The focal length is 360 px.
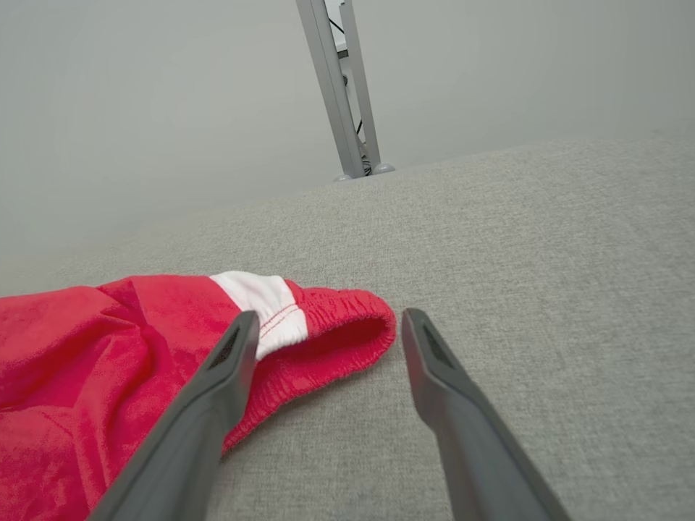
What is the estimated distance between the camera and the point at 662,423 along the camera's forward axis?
125mm

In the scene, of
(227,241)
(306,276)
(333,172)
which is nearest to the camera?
(306,276)

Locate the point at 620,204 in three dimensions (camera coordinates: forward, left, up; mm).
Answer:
(214, -158, 33)

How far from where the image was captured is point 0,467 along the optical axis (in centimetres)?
11.9

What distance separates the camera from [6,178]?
589 mm

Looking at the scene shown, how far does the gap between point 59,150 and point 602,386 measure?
75.3cm

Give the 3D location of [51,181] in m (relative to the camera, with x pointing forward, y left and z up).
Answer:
(0.596, 0.533, 0.142)

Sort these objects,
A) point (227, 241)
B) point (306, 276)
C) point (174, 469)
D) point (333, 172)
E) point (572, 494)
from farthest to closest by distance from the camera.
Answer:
point (333, 172), point (227, 241), point (306, 276), point (572, 494), point (174, 469)

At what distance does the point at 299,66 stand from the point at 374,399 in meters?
0.47

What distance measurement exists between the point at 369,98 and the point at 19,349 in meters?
0.49

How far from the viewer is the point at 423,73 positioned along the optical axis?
0.49 metres

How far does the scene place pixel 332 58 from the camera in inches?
18.85

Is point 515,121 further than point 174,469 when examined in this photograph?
Yes

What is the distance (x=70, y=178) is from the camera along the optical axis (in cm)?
59.3

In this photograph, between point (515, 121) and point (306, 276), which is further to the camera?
point (515, 121)

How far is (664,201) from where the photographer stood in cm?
20.9

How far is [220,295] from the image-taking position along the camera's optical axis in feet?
0.53

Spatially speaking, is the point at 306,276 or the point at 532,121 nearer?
the point at 306,276

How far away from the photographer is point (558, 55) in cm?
46.3

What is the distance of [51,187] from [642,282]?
81.6 centimetres

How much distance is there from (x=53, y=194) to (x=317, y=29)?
1.831 feet

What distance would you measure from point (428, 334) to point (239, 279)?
0.10 meters

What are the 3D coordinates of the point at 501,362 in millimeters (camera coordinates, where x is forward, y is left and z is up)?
(153, -64, -43)
